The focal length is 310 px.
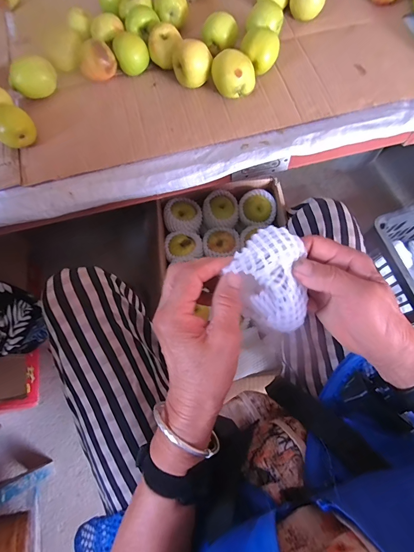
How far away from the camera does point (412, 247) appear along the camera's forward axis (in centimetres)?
77.3

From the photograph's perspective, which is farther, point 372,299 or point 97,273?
point 97,273

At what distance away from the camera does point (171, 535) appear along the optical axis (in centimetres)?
25.3

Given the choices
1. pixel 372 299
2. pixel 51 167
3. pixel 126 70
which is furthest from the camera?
pixel 126 70

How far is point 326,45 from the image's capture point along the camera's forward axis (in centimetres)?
57.9

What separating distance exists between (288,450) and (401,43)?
28.34 inches

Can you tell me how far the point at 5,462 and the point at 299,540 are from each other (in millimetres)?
824

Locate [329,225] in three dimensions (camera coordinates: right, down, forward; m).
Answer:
(0.163, -0.067, 0.417)

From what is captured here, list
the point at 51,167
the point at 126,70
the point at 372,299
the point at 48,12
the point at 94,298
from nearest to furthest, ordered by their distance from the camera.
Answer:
1. the point at 372,299
2. the point at 94,298
3. the point at 51,167
4. the point at 126,70
5. the point at 48,12

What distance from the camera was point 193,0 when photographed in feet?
2.100

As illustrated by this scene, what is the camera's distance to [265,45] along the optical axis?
0.513 metres

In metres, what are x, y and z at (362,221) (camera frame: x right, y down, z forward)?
(0.477, -0.168, 0.963)

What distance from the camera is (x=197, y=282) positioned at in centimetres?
25.9

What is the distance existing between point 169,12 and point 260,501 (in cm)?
74.8

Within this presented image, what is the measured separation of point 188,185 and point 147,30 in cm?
30.4

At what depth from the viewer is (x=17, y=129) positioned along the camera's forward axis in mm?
485

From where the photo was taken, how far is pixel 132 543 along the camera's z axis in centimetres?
25.7

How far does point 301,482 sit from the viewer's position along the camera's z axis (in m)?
0.289

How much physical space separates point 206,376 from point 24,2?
0.851 metres

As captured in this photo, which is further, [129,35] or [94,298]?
[129,35]

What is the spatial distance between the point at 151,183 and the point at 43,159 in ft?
0.610

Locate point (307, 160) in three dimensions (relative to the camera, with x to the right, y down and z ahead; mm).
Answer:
(167, -191, 519)

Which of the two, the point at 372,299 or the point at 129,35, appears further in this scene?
the point at 129,35
